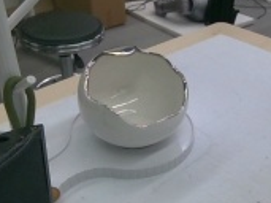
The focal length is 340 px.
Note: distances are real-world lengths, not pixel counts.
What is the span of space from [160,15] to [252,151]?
95.04 inches

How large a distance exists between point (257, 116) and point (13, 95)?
1.172ft

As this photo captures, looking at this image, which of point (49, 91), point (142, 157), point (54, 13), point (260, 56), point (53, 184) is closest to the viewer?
point (53, 184)

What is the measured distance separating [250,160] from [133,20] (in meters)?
2.421

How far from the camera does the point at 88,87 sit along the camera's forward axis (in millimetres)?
403

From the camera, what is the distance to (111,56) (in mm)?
440

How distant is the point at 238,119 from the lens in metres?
0.508

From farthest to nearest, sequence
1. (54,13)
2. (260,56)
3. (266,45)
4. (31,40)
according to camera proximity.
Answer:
(54,13)
(31,40)
(266,45)
(260,56)

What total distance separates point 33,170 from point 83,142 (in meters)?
0.373

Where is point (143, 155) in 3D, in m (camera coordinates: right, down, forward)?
(0.011, 0.067, 0.422)

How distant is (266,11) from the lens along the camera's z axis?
3024 millimetres

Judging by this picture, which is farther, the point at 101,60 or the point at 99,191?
the point at 101,60

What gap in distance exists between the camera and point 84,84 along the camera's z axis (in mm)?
404

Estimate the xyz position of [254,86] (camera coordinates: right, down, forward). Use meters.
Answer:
(0.212, -0.027, 0.592)

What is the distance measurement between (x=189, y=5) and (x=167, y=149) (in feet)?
7.600

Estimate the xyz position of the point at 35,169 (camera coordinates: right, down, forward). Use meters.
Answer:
(-0.023, 0.016, 0.081)

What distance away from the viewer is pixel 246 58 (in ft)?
2.277

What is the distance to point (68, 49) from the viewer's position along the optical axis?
124.7 centimetres

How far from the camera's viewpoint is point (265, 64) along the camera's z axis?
670 mm

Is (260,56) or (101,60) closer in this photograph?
(101,60)

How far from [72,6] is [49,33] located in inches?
52.87

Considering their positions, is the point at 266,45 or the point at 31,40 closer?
the point at 266,45

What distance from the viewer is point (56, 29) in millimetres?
1325
